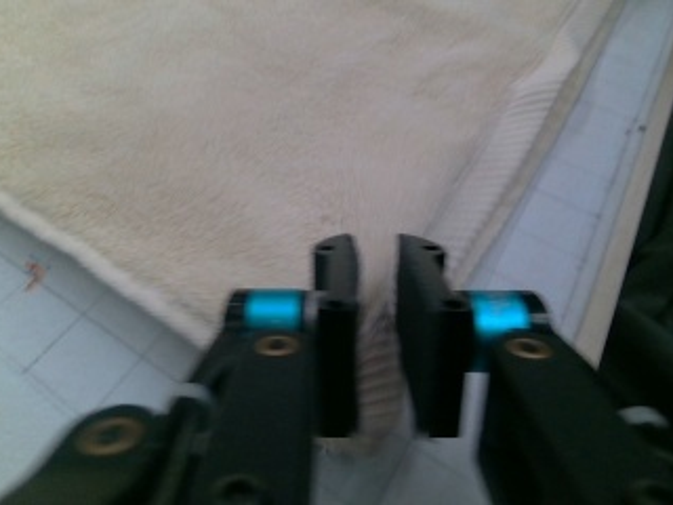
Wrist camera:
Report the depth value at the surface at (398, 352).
10.0 cm.
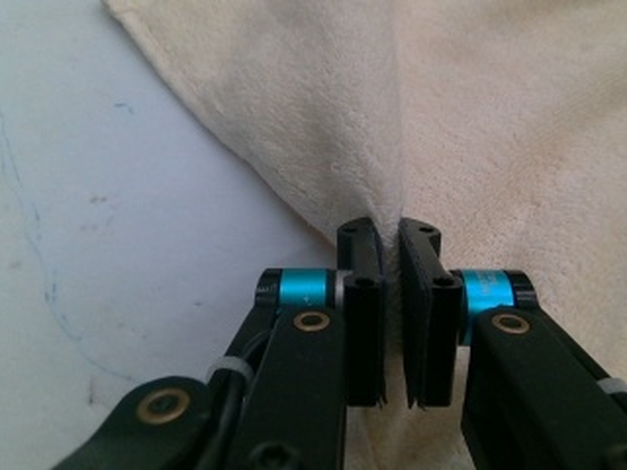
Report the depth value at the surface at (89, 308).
11.2 cm.
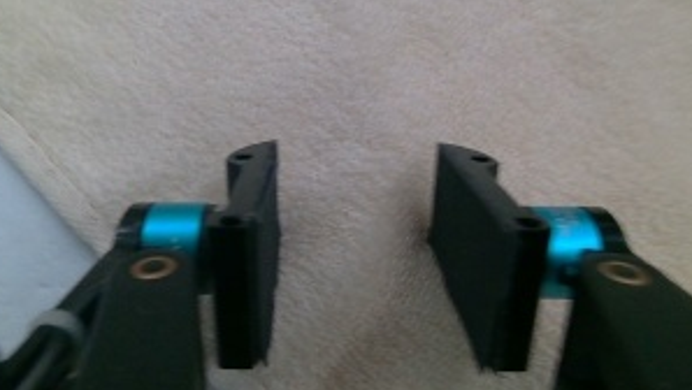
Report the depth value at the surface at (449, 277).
9.1 cm.
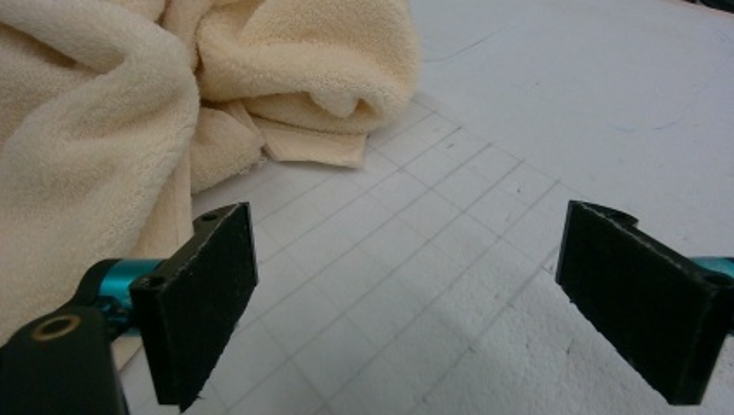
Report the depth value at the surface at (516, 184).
17.8 cm.
